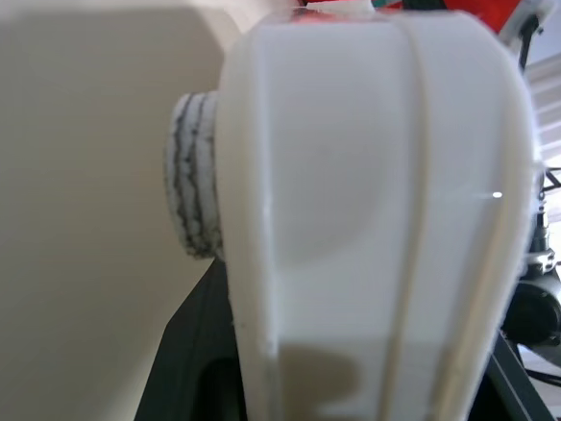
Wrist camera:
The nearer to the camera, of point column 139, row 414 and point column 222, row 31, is point column 139, row 414.
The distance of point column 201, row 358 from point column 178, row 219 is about twenty-three millimetres.
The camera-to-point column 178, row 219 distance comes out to sixty-two millimetres.
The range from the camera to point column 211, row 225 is sixty-one millimetres.
